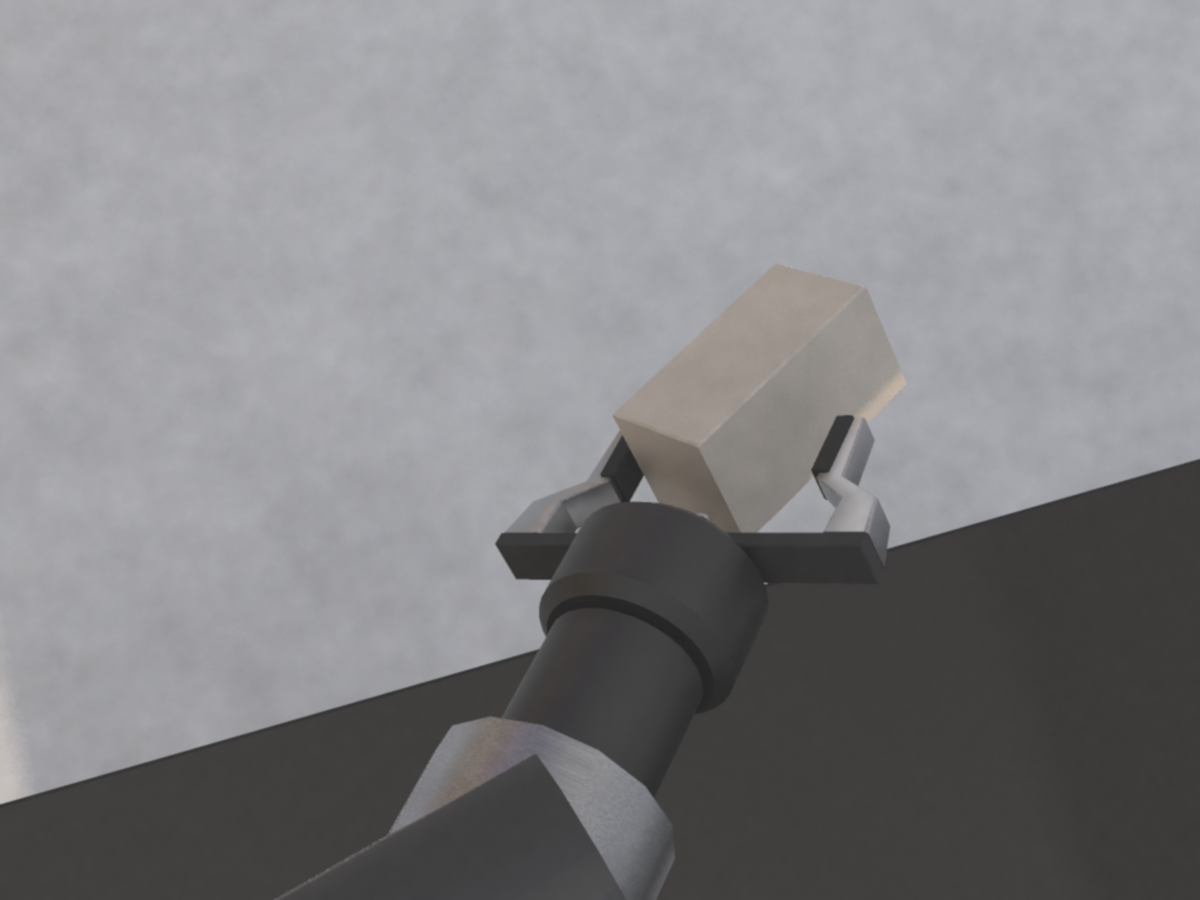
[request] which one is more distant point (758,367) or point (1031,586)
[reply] That's point (1031,586).
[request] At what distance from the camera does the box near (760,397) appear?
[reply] The depth is 671 mm.
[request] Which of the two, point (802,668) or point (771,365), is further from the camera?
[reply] The farther one is point (802,668).
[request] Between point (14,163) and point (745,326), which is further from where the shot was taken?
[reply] Point (14,163) lies farther out.
